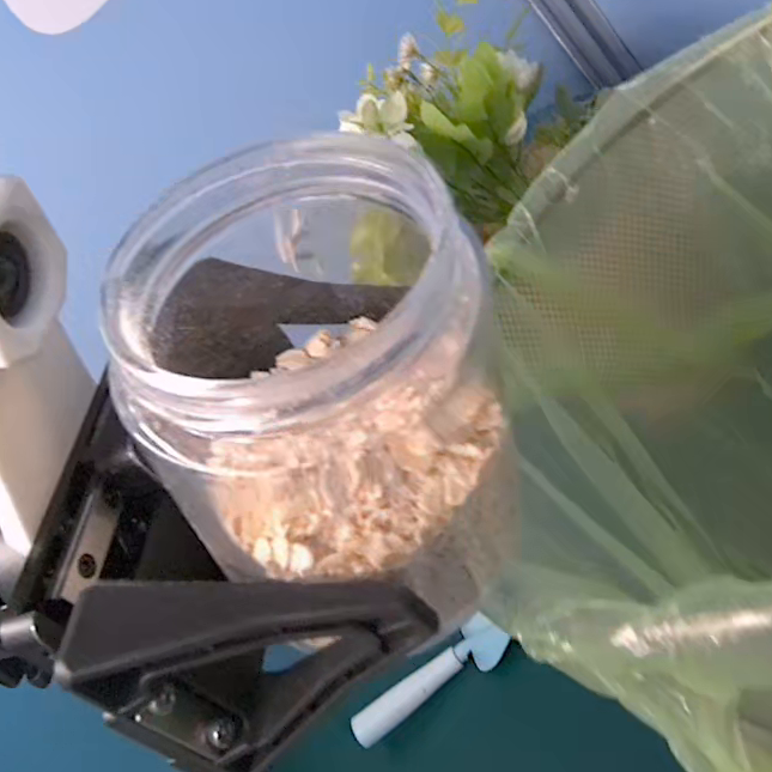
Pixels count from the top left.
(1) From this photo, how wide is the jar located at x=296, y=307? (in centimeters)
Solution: 7.9 cm.
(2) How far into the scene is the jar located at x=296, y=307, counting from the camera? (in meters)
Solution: 0.191 m.
